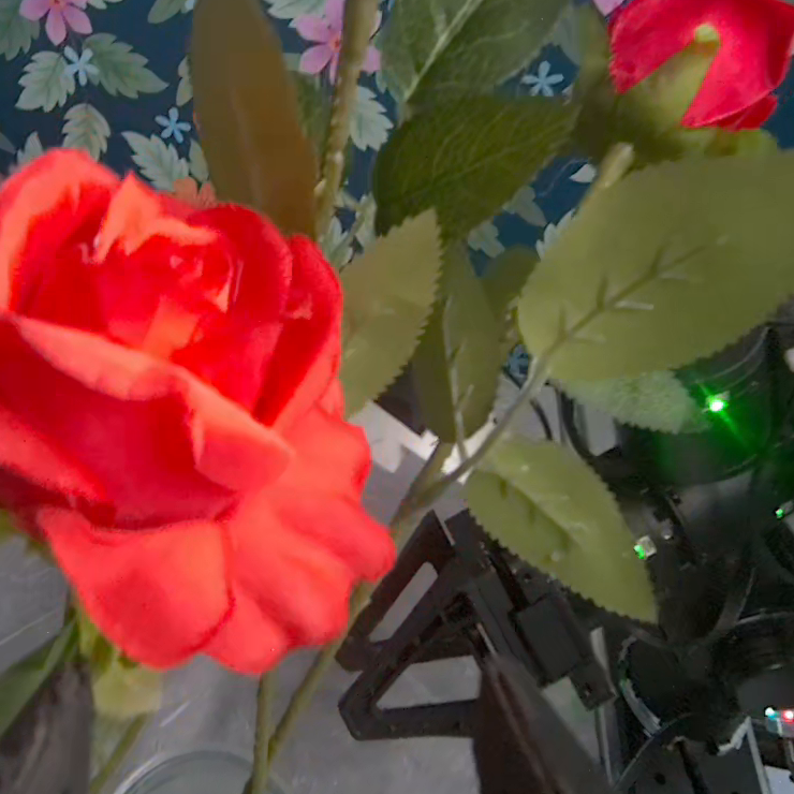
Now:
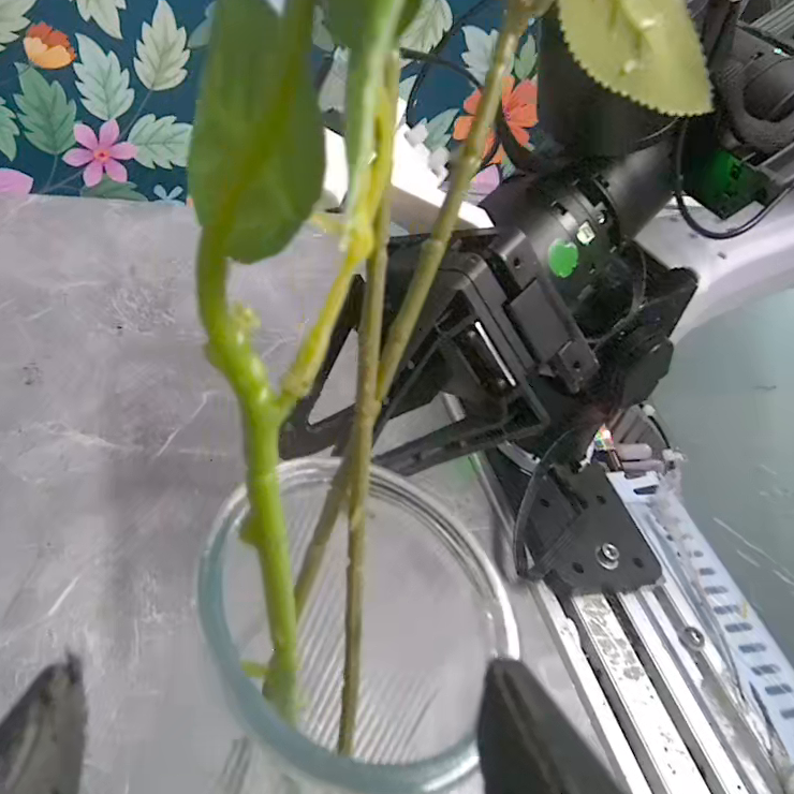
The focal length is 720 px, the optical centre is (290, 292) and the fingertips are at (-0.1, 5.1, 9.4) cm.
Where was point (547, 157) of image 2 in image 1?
[615, 460]
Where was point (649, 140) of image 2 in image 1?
[735, 470]
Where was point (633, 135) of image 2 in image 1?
[713, 466]
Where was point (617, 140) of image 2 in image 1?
[690, 468]
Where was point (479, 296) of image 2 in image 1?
[484, 601]
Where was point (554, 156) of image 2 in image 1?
[622, 461]
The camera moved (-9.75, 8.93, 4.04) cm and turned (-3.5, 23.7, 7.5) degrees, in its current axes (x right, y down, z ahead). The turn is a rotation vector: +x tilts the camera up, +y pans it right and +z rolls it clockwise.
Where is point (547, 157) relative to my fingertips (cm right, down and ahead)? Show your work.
Match in image 1: (615, 460)
Lens distortion: small
With the camera's turn undone = (615, 460) rotated by (3.5, -23.7, -7.5) degrees = (311, 380)
Parallax in x = 311 − 547 = -236 px
Pixels from centre = 311 − 290 = 21 px
Depth = (focal length × move right − pixels from centre × move ahead) / parallax = (720 × (-9.75) − 21 × 4.04) / (-236) = (-7020 − 84.84) / (-236) = -7104.84 / (-236) = 30.1 cm
Right of the camera ≈ 10.8 cm
Down from the camera ≈ -5.3 cm
From the fingertips = (right, down, depth) − fingertips = (10.8, -5.3, 30.1) − (-0.1, 5.1, 9.4) = (10.9, -10.4, 20.7) cm
Between the fingers? no
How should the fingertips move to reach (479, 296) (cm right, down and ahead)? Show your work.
Match in image 1: (484, 601)
Lens distortion: small
With the camera's turn undone = (484, 601) rotated by (3.5, -23.7, -7.5) degrees = (214, 533)
Parallax in x = 214 − 479 = -265 px
Pixels from centre = 214 − 290 = -76 px
Depth = (focal length × move right − pixels from centre × move ahead) / parallax = (720 × (-9.75) − (-76) × 4.04) / (-265) = (-7020 − (-307.04)) / (-265) = -6712.96 / (-265) = 25.3 cm
Right of the camera = (x − centre x) × depth / focal length = (479 − 290) × 25.3 / 720 = 6.6 cm
Down from the camera = (y − centre y) × depth / focal length = (296 − 292) × 25.3 / 720 = 0.1 cm
From the fingertips = (right, down, depth) − fingertips = (6.6, 0.1, 25.3) − (-0.1, 5.1, 9.4) = (6.7, -5.0, 15.9) cm
Between the fingers? no
